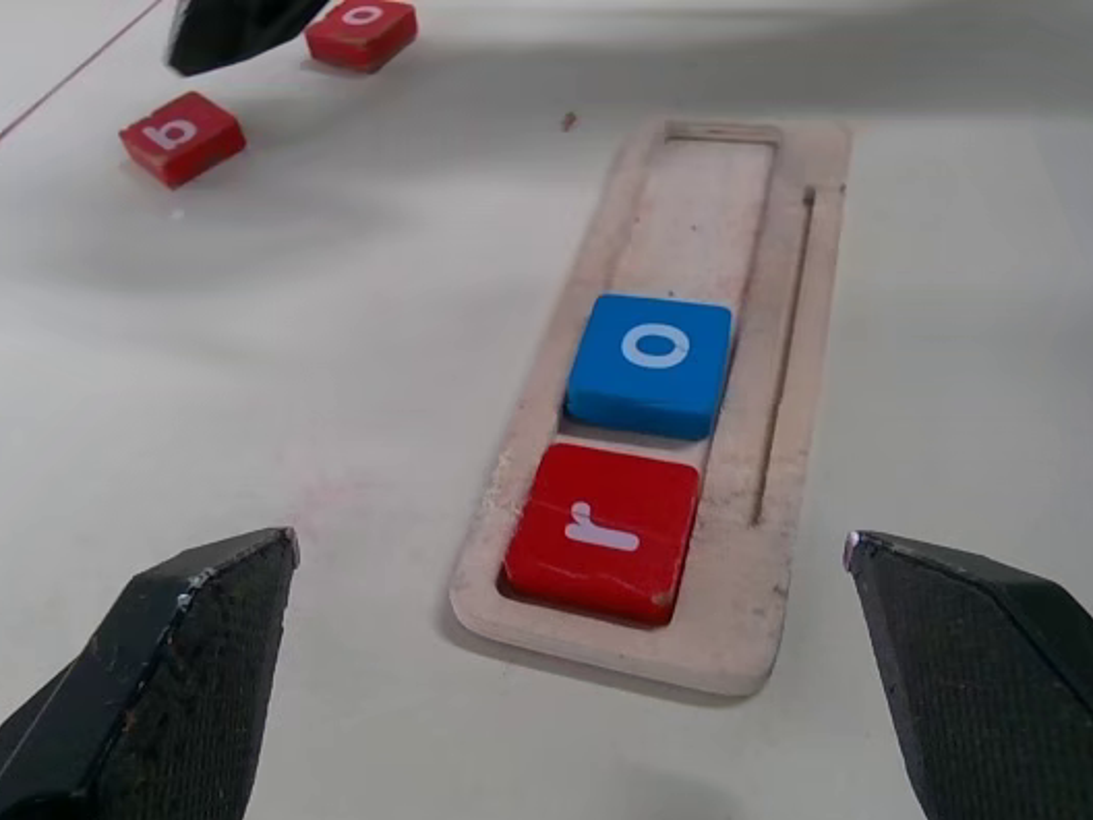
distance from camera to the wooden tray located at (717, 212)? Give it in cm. about 21.1 cm
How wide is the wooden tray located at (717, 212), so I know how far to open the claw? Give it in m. about 0.060 m
